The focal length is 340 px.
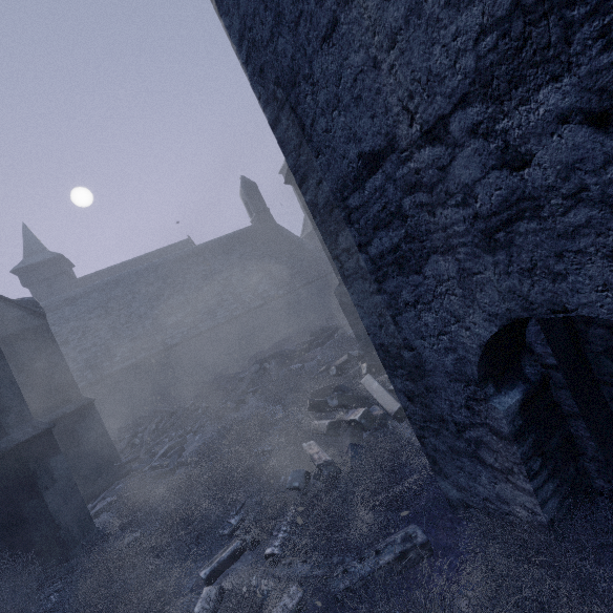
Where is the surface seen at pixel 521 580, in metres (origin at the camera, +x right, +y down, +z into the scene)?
(1.37, 1.76, 2.24)

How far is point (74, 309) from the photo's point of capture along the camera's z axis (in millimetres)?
21047

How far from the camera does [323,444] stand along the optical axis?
5.34 meters

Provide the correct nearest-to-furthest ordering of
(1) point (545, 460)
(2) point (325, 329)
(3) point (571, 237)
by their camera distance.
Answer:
(3) point (571, 237) → (1) point (545, 460) → (2) point (325, 329)

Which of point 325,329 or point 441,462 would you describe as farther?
point 325,329

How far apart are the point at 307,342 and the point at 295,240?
1286cm

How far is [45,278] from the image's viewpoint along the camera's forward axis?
30.9 m

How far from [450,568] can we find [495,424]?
4.79ft

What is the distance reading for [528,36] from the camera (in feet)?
4.29

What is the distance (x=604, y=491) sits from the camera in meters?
2.51

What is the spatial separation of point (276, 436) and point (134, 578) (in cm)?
324

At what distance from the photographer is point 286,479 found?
500 cm

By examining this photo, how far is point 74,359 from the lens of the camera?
17.6 metres

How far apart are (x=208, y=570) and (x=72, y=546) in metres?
2.95

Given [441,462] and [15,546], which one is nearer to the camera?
[441,462]

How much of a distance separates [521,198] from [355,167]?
118 cm

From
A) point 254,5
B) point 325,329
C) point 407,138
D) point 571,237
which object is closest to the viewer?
point 571,237

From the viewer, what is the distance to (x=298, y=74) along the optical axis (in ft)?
8.28

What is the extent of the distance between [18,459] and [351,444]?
4998mm

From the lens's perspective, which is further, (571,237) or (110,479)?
(110,479)

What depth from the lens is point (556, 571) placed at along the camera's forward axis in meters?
2.33

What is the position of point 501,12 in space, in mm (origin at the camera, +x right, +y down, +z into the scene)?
(775, -1175, 1343)

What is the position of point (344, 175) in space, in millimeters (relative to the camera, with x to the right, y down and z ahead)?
(291, -1009, 2580)
